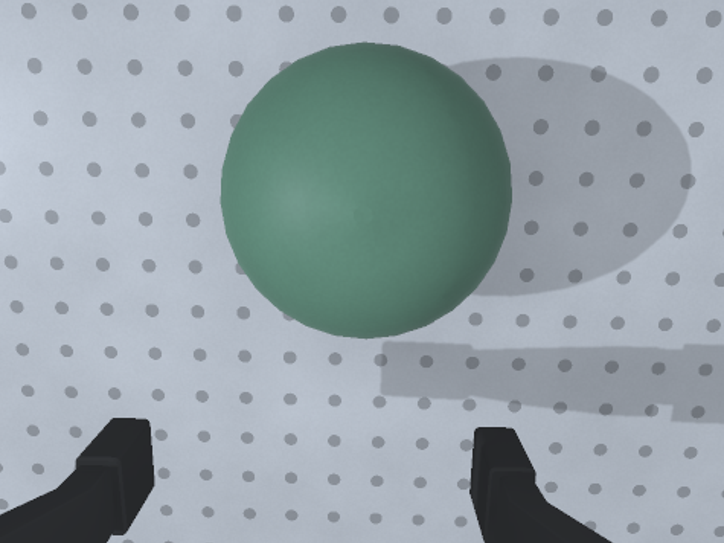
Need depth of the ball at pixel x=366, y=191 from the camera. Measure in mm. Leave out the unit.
95

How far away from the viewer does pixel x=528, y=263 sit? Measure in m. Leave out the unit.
0.162

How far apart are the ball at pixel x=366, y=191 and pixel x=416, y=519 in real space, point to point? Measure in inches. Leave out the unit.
5.2

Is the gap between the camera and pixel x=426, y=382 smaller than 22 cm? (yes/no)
yes

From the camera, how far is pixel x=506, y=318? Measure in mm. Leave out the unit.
166

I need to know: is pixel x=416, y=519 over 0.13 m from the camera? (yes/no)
yes

